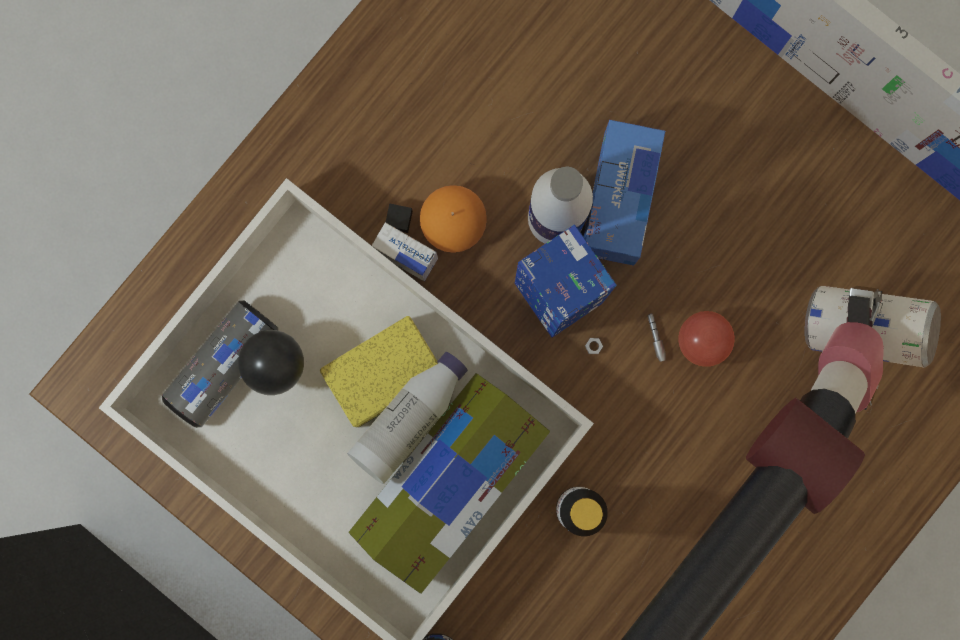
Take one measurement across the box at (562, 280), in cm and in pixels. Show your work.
Actual size ≈ 7.9 cm
Endpoints: (540, 247), (585, 314)
Apparent size = √((585 − 540)² + (314 − 247)²) = 81 px
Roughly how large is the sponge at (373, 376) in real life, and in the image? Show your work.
Actual size ≈ 10.7 cm
Endpoints: (337, 399), (426, 345)
Apparent size = √((426 − 337)² + (399 − 345)²) = 104 px
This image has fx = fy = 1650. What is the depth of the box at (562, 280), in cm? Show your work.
Depth = focal length × actual size ÷ apparent size = 1650 × 7.9 ÷ 81 = 160.9 cm
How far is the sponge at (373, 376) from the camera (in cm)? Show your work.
Depth = focal length × actual size ÷ apparent size = 1650 × 10.7 ÷ 104 = 169.8 cm
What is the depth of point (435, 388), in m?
1.660
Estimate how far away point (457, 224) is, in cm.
169.3
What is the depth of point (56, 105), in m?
2.657
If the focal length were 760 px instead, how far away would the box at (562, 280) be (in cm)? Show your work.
Depth = focal length × actual size ÷ apparent size = 760 × 7.9 ÷ 81 = 74.1 cm
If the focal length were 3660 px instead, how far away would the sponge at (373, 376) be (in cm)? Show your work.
Depth = focal length × actual size ÷ apparent size = 3660 × 10.7 ÷ 104 = 376.6 cm
